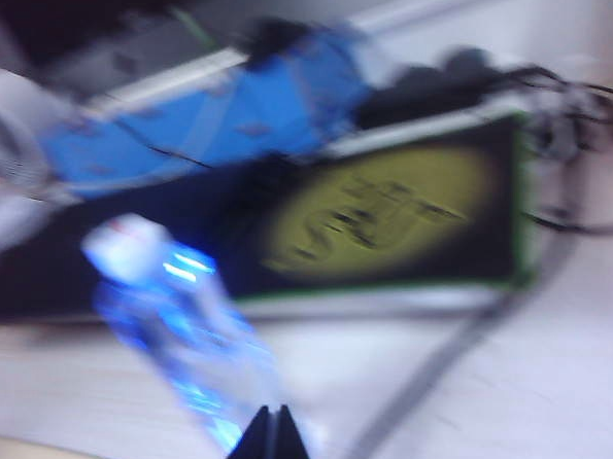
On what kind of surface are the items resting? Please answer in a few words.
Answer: A pale, light-coloured surface
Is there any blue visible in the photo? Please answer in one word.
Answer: Yes
How far does the surface at (392,42) lie from the point of view of this shot? Roughly is fine.
Answer: Depth: 0.66 m.
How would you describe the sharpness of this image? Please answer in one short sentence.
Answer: The image is noticeably blurred.
distance from camera to the bottle at (178,319)? Roughly is fine.
Answer: Looks like 0.24 m.
